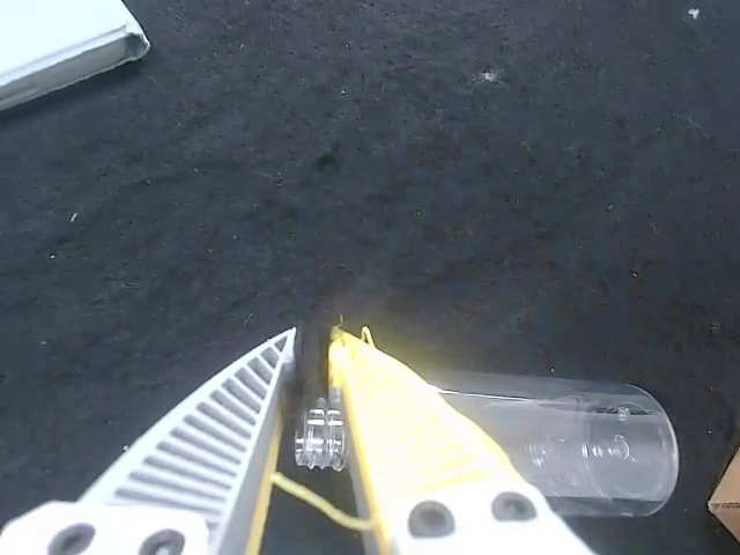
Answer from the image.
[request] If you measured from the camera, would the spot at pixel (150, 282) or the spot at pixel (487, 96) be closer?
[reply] spot at pixel (150, 282)
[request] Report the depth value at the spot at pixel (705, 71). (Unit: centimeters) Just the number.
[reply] 29.5
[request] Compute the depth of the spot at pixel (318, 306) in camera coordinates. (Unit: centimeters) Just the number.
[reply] 18.3
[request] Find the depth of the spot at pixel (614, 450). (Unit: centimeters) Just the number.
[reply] 14.4
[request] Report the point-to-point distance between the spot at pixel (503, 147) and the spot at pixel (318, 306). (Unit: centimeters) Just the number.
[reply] 11.5
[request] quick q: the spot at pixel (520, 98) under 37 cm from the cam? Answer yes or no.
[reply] Yes
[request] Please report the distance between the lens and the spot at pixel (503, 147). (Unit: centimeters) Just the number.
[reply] 23.3
